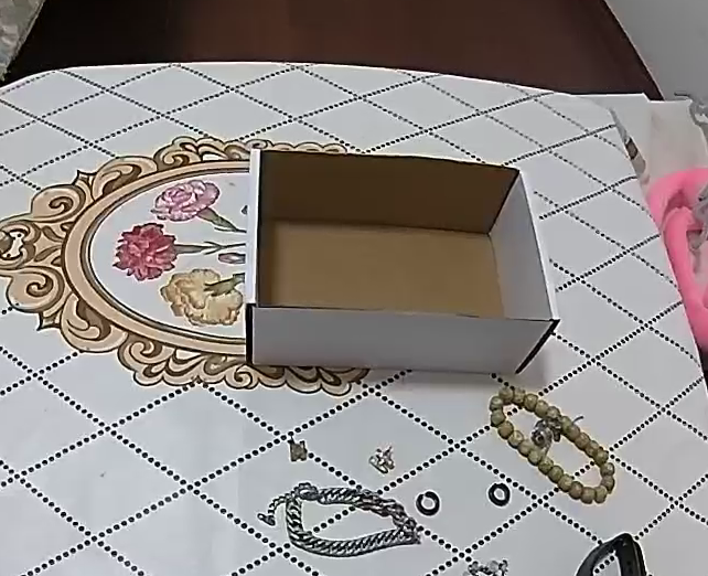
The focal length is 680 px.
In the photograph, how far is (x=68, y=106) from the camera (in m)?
0.52

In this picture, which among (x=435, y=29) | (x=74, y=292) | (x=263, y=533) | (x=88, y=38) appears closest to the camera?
(x=263, y=533)

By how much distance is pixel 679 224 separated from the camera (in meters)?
0.87

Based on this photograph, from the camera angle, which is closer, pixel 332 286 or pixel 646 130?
pixel 332 286

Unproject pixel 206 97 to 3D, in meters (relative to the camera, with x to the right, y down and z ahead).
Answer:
(-0.117, -0.162, 0.542)

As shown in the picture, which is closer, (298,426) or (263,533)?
(263,533)

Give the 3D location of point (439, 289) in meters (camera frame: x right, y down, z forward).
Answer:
(0.058, 0.000, 0.461)

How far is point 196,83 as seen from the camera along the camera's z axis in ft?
1.81

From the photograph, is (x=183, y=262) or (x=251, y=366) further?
(x=183, y=262)

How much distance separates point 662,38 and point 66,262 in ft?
4.15

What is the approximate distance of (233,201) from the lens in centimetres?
48.3

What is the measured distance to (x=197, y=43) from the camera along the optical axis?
4.180 ft

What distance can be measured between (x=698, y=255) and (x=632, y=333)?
1.657 feet

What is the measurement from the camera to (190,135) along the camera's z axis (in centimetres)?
51.6

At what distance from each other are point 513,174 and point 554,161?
0.13 meters

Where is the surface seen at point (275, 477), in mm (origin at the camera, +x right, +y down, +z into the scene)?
(-45, 108, 376)

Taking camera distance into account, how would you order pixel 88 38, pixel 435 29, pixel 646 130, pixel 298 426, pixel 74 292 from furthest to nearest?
pixel 435 29 > pixel 88 38 > pixel 646 130 > pixel 74 292 > pixel 298 426

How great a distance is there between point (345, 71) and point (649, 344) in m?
0.34

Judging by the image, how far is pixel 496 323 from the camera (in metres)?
0.38

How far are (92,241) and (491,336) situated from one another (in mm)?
276

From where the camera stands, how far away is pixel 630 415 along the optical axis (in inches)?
17.11

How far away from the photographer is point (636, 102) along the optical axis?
98.9cm

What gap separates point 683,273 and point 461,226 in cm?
47.4
